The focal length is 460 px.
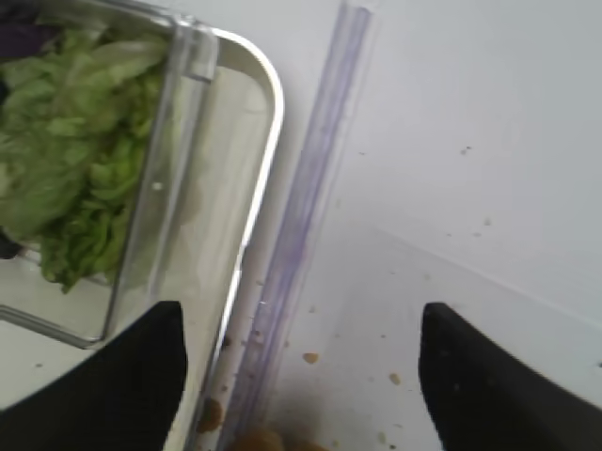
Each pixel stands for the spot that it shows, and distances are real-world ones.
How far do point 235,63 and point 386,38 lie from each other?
0.07 metres

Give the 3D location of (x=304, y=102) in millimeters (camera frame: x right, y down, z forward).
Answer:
(0, -51, 217)

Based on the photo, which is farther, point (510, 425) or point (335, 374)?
point (335, 374)

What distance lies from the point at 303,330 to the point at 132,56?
0.15 meters

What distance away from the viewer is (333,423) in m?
0.23

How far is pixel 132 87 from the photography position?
0.20m

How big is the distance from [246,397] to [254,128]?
0.13 meters

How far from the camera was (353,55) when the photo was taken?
21.2 cm

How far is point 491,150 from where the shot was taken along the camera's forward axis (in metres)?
0.21

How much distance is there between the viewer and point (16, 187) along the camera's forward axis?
219 mm

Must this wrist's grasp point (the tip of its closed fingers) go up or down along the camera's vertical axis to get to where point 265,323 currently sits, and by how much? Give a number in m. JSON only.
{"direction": "down", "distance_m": 0.023}

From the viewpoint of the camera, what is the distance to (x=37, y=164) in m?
0.21

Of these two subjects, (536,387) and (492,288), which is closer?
(536,387)

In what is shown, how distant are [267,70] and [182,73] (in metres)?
0.04

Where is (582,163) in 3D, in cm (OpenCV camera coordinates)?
(12.4, -2.2, 20.5)

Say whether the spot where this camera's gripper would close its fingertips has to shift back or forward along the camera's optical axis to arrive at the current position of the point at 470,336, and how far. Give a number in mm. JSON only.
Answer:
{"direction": "back", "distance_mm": 22}

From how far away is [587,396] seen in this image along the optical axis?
0.698 feet

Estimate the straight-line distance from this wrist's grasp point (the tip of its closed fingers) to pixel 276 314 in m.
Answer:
0.11

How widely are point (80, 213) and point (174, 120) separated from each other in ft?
0.23

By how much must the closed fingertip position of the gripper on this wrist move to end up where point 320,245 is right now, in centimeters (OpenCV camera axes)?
(0.8, -1.6, 10.2)

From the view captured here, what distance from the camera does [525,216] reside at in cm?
21.0

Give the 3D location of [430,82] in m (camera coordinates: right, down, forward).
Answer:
(0.058, -0.059, 0.210)

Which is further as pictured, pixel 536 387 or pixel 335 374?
pixel 335 374

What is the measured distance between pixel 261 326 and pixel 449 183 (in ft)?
0.37

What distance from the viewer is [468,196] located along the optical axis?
0.21 meters
